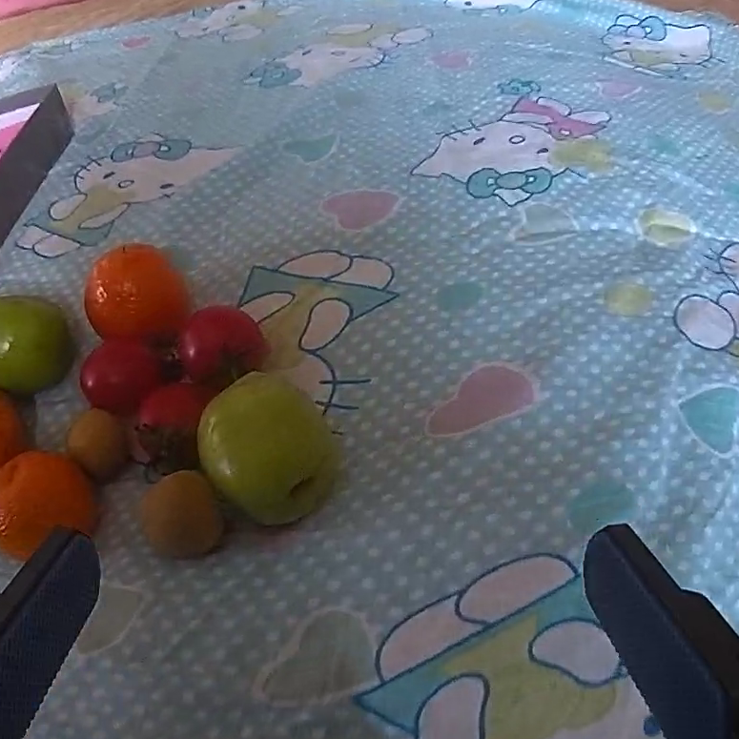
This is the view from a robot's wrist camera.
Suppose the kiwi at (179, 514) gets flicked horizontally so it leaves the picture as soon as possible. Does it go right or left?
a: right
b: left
b
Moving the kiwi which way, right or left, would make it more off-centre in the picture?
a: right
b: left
b
